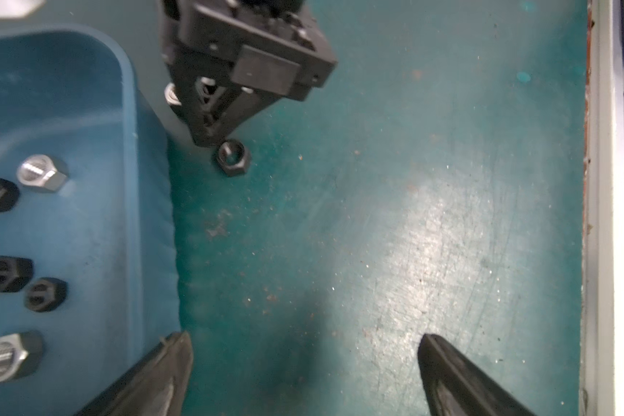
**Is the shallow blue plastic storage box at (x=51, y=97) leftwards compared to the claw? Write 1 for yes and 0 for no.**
1

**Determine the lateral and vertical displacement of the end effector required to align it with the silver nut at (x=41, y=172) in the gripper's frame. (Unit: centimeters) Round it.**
left by 19, then up by 3

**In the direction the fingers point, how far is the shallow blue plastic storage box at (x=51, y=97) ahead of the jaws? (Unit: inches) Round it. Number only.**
5

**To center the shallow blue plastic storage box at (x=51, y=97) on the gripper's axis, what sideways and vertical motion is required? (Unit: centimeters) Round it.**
left by 19, then up by 8

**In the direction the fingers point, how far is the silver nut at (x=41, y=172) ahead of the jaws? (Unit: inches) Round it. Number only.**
4

